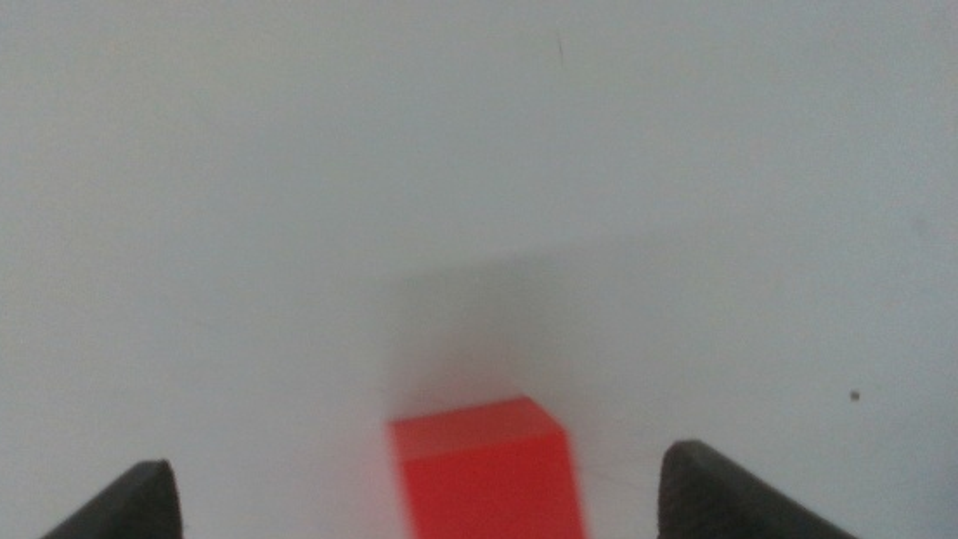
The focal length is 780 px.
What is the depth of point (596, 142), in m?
0.256
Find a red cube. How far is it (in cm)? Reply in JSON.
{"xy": [494, 505], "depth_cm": 20.1}
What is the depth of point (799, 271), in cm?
26.3
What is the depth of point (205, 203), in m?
0.248
